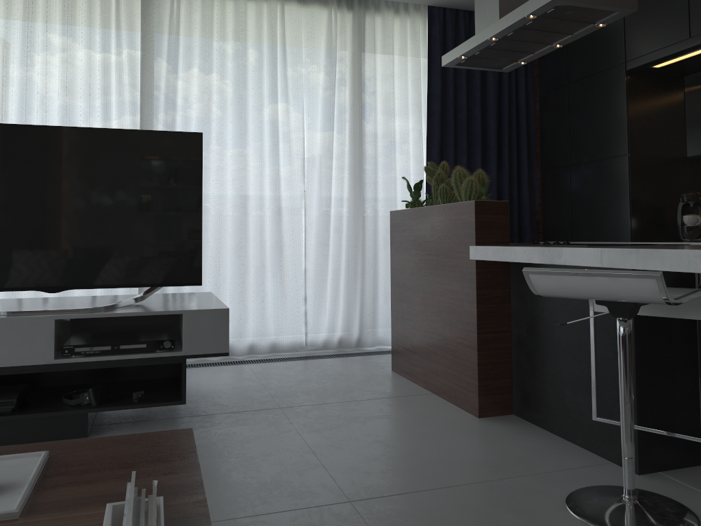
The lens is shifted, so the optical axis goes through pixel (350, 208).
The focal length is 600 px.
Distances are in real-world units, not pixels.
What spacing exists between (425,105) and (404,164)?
1.59ft

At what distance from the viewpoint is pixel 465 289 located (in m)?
2.79

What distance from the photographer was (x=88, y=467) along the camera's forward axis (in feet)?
3.98

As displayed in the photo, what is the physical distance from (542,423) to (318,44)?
9.76 ft

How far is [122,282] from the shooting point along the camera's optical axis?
8.69 feet

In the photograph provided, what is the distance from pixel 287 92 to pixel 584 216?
89.4 inches

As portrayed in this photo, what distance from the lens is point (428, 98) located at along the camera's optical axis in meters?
4.55

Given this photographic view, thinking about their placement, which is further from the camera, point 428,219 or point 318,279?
point 318,279

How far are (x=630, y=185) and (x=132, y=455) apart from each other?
3.50 metres

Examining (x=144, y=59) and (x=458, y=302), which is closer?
(x=458, y=302)

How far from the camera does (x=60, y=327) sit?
252 centimetres

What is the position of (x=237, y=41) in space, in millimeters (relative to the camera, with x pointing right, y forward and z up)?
(-781, 4168, 1155)

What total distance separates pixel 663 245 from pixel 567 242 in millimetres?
763

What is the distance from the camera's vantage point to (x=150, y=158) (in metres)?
2.71

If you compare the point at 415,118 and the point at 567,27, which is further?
the point at 415,118

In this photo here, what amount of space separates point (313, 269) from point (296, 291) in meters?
0.20

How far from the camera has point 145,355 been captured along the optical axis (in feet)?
8.10

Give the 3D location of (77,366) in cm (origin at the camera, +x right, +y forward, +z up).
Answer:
(-108, 239, -62)

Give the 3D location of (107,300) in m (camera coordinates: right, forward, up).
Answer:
(-1.20, 2.97, -0.45)

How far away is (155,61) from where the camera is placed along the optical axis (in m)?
4.02

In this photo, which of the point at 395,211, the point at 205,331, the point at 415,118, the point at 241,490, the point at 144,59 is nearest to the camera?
the point at 241,490

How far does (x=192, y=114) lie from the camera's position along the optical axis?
411 centimetres

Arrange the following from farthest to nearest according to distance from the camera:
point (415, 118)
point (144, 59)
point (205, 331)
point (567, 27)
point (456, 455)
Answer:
point (415, 118), point (144, 59), point (567, 27), point (205, 331), point (456, 455)
